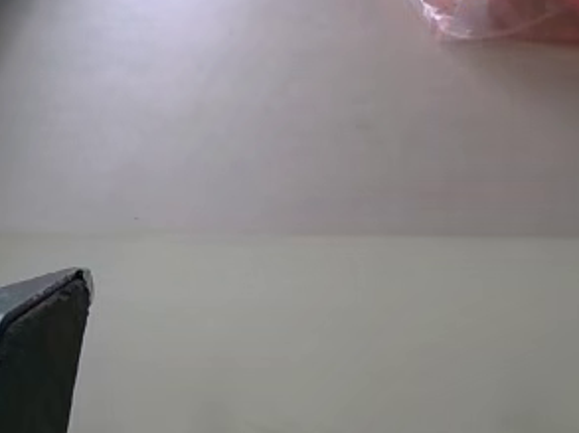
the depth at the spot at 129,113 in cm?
30.4
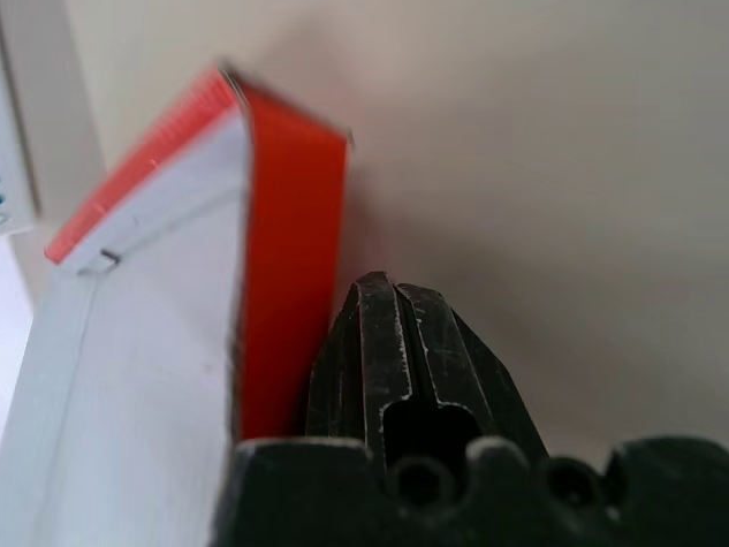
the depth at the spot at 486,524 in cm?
4.5
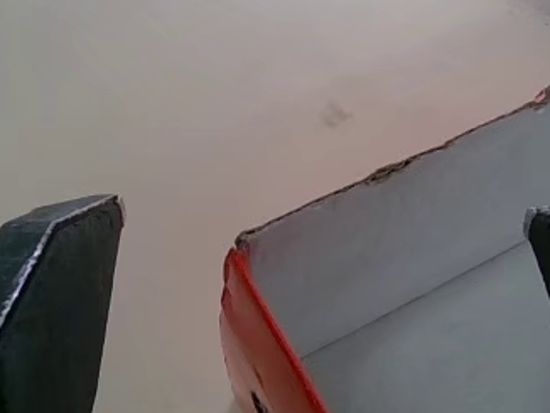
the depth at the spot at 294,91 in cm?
21.5
